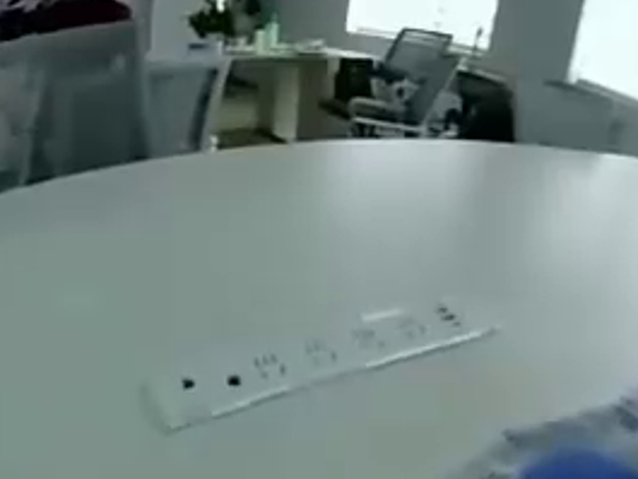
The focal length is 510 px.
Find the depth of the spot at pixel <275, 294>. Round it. 46 cm
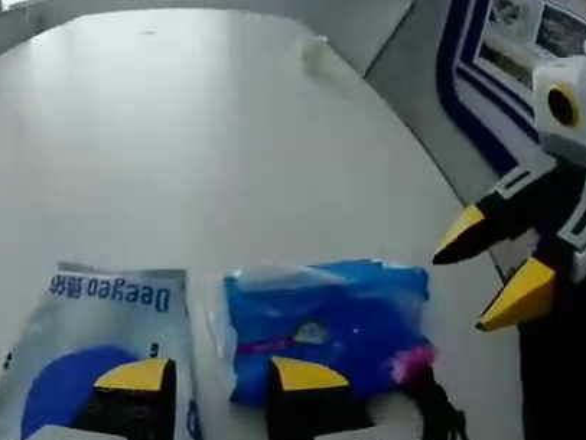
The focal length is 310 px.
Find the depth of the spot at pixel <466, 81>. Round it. 136 cm
